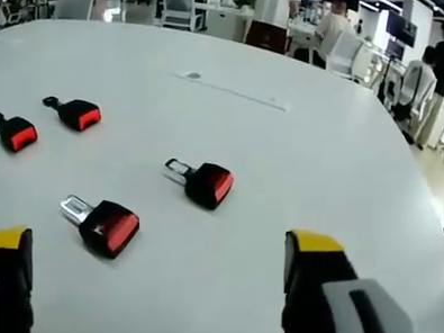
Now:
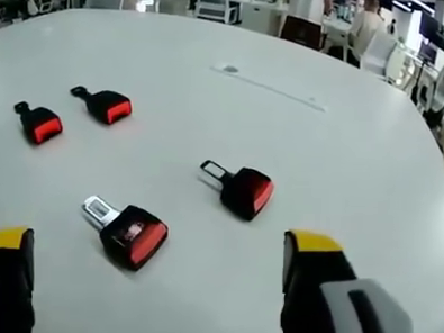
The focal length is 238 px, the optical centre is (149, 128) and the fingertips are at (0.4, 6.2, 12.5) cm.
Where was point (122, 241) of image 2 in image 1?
[99, 231]
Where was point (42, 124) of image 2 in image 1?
[18, 133]
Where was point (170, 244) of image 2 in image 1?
[142, 234]
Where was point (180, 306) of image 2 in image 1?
[156, 288]
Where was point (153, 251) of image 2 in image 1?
[127, 240]
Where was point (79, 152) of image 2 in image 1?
[53, 158]
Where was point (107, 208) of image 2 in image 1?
[83, 206]
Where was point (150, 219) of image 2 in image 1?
[122, 212]
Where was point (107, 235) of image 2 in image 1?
[85, 229]
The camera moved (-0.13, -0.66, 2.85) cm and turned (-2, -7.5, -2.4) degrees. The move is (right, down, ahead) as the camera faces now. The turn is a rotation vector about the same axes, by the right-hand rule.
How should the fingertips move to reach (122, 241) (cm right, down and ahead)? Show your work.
Same point in image 1: (99, 231)
Lens distortion: significant, but it mostly cancels in the depth
With the camera's turn undone = (99, 231) rotated by (2, 7.5, 2.4) degrees = (127, 218)
Parallax in y = 218 − 241 = -23 px
Pixels from centre = 218 − 128 = 90 px
Depth = (focal length × move down − pixels from centre × move ahead) / parallax = (238 × (-0.66) − 90 × 2.85) / (-23) = (-157.08 − 256.5) / (-23) = -413.58 / (-23) = 18.0 cm
Right of the camera ≈ -2.2 cm
Down from the camera ≈ 9.3 cm
From the fingertips = (right, down, depth) − fingertips = (-2.2, 9.3, 18.0) − (0.4, 6.2, 12.5) = (-2.6, 3.1, 5.5) cm
Between the fingers? no
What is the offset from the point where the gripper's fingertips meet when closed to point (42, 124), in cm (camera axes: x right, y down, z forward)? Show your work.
Same point in image 1: (18, 133)
Lens distortion: too large to triangulate
Depth by eye ≈ 31.6 cm
Right of the camera ≈ -15.3 cm
Down from the camera ≈ -0.6 cm
From the fingertips = (right, down, depth) − fingertips = (-15.3, -0.6, 31.6) − (0.4, 6.2, 12.5) = (-15.7, -6.8, 19.1) cm
Between the fingers? no
